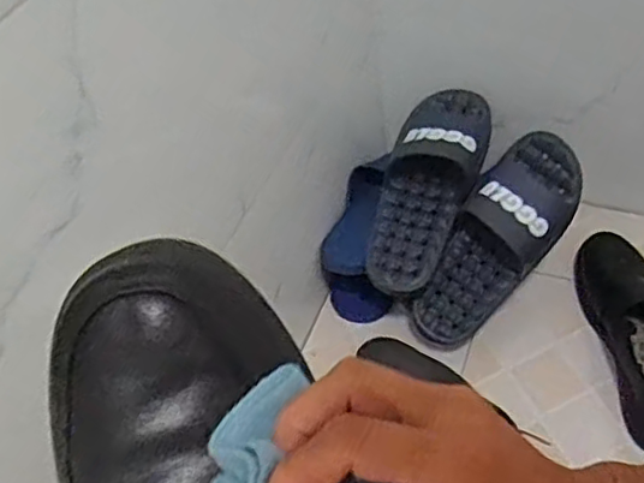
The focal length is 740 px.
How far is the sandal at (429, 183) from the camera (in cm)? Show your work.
Endpoints: (471, 91), (375, 288)
Actual size ≈ 25.8 cm
Size in the image = sqrt((471 - 375)^2 + (288 - 91)^2) = 219 px
Distance = focal length * actual size / size in the image = 740 * 25.8 / 219 = 87.2 cm
